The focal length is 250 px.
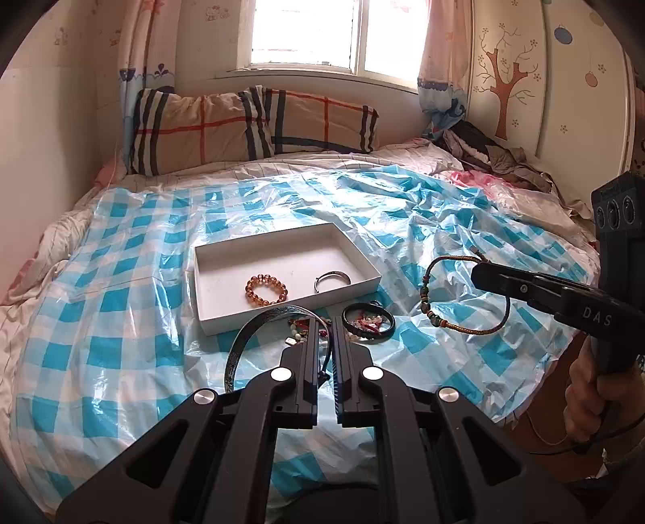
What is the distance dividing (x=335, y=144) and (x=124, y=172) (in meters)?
0.968

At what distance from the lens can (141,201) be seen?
642 millimetres

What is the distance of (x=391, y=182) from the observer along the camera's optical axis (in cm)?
85.5

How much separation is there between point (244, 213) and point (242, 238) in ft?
0.658

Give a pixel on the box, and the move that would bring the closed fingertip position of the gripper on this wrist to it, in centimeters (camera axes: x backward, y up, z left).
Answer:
(282, 241), offset (-36.3, 7.7, 7.7)

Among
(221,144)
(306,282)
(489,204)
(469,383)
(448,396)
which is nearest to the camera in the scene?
(448,396)

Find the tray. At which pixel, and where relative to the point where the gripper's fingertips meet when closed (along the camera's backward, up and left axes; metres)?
(209, 278), offset (-0.279, 0.006, 0.197)

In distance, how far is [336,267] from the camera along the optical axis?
1.528 feet

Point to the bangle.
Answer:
[333,279]

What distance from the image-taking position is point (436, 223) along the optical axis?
631mm

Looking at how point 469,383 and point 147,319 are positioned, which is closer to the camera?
point 469,383

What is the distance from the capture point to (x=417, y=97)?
1.229m

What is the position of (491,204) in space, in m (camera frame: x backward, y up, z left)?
(-0.766, 0.221, -0.649)

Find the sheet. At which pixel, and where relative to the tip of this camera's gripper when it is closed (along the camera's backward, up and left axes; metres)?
(120, 323), offset (-0.157, -0.060, 0.313)

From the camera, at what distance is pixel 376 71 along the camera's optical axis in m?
1.173

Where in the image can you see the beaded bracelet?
(267,289)

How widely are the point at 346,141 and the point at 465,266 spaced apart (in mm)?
899

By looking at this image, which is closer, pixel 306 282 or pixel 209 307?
pixel 209 307

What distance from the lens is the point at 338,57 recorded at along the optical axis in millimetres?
1134

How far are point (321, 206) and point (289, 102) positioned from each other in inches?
26.27

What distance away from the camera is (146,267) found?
396mm

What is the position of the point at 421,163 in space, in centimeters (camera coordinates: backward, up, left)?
(-105.2, 47.2, -47.9)

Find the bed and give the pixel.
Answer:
[48, 234]
